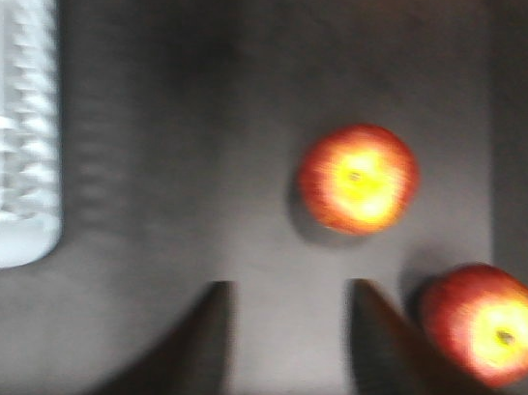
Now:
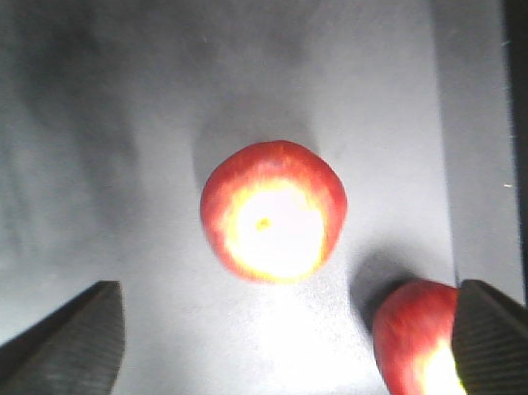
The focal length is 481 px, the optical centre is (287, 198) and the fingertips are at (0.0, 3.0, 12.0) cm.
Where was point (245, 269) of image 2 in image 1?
[332, 208]
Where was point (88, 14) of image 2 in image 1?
[236, 32]
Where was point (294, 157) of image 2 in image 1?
[386, 135]
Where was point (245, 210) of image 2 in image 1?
[345, 162]
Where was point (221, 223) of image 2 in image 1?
[325, 168]
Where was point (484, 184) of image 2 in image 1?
[522, 206]
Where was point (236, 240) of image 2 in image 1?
[333, 182]
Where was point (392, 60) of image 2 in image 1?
[457, 100]
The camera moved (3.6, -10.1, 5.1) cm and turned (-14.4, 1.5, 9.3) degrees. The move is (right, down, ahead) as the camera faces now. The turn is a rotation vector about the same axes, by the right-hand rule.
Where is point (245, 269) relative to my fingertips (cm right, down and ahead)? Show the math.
In image 1: (332, 208)
Lens distortion: small
Corrected for the turn = (332, 208) rotated by (14.4, -1.5, -9.3) degrees = (311, 79)
Parallax in y = 79 - 269 = -190 px
Pixels from centre = 79 - 198 = -119 px
Depth = (focal length * move down - pixels from centre * move ahead) / parallax = (481 * (-10.1) - (-119) * 5.1) / (-190) = (-4858.1 - (-606.9)) / (-190) = -4251.2 / (-190) = 22.4 cm
Right of the camera = (x - centre x) * depth / focal length = (245 - 287) * 22.4 / 481 = -2.0 cm
Down from the camera = (y - centre y) * depth / focal length = (269 - 198) * 22.4 / 481 = 3.3 cm
Offset = (right, down, depth) - fingertips = (-2.0, 3.3, 22.4) - (0.0, 3.0, 12.0) = (-2.0, 0.3, 10.4) cm
Between the fingers? no
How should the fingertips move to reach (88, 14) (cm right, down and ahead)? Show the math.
In image 1: (236, 32)
Lens distortion: small
Corrected for the turn = (236, 32) rotated by (14.4, -1.5, -9.3) degrees = (175, -106)
Parallax in y = -106 - 14 = -120 px
Pixels from centre = -106 - 198 = -304 px
Depth = (focal length * move down - pixels from centre * move ahead) / parallax = (481 * (-10.1) - (-304) * 5.1) / (-120) = (-4858.1 - (-1550.4)) / (-120) = -3307.7 / (-120) = 27.6 cm
Right of the camera = (x - centre x) * depth / focal length = (88 - 287) * 27.6 / 481 = -11.4 cm
Down from the camera = (y - centre y) * depth / focal length = (14 - 198) * 27.6 / 481 = -10.6 cm
Offset = (right, down, depth) - fingertips = (-11.4, -10.6, 27.6) - (0.0, 3.0, 12.0) = (-11.4, -13.6, 15.6) cm
Between the fingers? no
